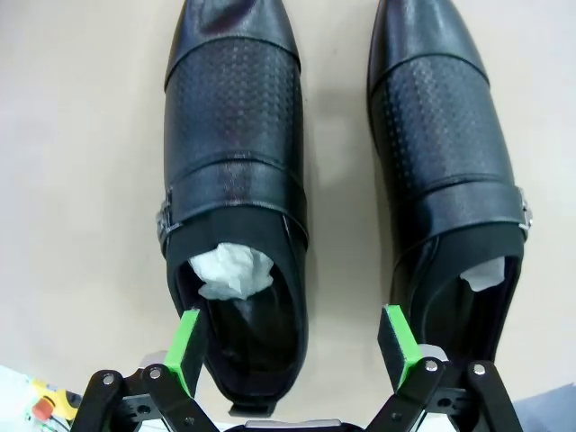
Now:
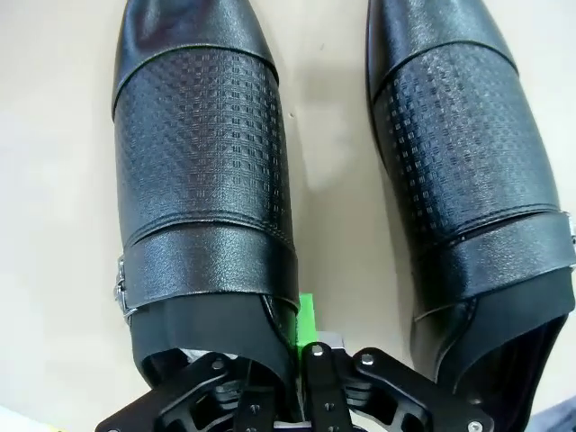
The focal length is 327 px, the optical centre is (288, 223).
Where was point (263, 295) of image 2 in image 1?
[282, 215]
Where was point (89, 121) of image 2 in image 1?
[135, 88]
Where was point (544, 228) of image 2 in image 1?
[497, 190]
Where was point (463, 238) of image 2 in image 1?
[431, 193]
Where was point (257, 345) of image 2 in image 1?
[274, 248]
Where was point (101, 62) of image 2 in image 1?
[152, 41]
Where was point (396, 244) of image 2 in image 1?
[382, 214]
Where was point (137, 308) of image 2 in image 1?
[181, 222]
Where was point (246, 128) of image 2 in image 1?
[278, 100]
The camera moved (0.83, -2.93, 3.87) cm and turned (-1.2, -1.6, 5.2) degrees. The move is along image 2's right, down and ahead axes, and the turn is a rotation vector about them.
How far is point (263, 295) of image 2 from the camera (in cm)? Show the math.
Match in image 1: (282, 215)
Lens distortion: small
Without the rotation = (282, 215) rotated by (1.2, 1.6, -5.2) degrees = (290, 208)
Disparity in y = 208 − 295 = -87 px
Pixels from centre = 208 − 223 = -15 px
Depth = (focal length × move down − pixels from centre × move ahead) ÷ disparity = (327 × (-2.93) − (-15) × 3.87) ÷ (-87) = (-958.11 − (-58.05)) ÷ (-87) = -900.06 ÷ (-87) = 10.3 cm
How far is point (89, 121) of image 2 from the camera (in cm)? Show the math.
Match in image 1: (135, 88)
Lens distortion: too large to triangulate
Depth by eye ≈ 16.7 cm
